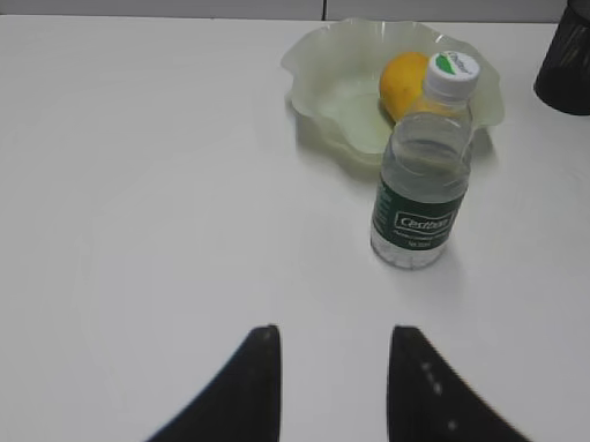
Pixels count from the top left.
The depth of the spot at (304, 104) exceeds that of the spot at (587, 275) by 74 millimeters.
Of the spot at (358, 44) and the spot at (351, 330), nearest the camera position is the spot at (351, 330).
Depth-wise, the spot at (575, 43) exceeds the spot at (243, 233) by 91 millimeters.
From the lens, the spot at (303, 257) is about 447 millimeters away.
